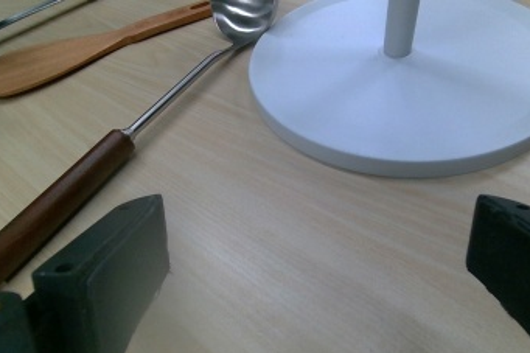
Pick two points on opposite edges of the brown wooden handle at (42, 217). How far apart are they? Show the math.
Real size ~ 1.9 cm
Opposite edges: (30, 203), (54, 231)
Size in the image = sqrt((54 - 30)**2 + (231 - 203)**2) = 37 px
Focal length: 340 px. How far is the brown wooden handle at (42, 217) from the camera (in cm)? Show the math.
Distance from the camera = focal length * real size / size in the image = 340 * 1.9 / 37 = 17.5 cm
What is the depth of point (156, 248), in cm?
8.8
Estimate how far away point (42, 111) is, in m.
0.256
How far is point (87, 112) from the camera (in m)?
0.248
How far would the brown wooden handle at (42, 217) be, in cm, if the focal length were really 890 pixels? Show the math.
Distance from the camera = focal length * real size / size in the image = 890 * 1.9 / 37 = 45.7 cm
